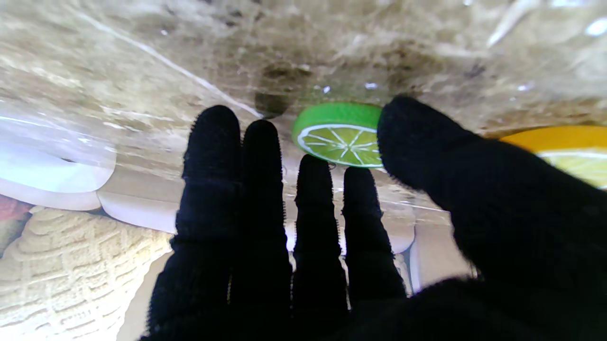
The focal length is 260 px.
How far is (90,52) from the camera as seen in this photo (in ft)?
0.321

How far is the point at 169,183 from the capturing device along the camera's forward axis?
16.57 inches

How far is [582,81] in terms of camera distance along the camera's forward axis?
2.50 inches

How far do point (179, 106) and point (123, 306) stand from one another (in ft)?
1.223

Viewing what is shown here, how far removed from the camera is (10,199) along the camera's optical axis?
37.1 cm

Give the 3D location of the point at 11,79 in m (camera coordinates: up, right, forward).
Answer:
(0.049, -0.163, 0.140)

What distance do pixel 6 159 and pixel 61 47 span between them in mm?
410

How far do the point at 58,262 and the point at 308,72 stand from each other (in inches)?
19.10

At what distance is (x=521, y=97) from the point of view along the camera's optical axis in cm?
7.4

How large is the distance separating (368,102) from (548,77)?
1.93 inches

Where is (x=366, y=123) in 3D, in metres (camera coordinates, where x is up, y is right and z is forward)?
(0.016, 0.023, 0.096)

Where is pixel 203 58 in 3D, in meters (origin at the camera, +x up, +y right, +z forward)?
(0.037, -0.034, 0.088)

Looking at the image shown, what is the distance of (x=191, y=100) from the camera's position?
11.9 centimetres

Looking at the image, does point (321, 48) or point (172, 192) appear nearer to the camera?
point (321, 48)

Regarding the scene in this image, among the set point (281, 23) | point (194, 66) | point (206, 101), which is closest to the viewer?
point (281, 23)

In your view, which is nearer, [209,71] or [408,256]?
[209,71]

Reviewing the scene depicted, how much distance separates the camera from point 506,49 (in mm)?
60

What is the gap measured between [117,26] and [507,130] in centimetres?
13.5

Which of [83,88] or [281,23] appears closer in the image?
[281,23]

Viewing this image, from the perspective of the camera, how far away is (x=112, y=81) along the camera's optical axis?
0.118 meters

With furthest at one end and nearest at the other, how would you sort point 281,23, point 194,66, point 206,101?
point 206,101
point 194,66
point 281,23

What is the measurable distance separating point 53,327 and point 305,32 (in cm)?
48.9

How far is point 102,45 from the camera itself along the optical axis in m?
0.092
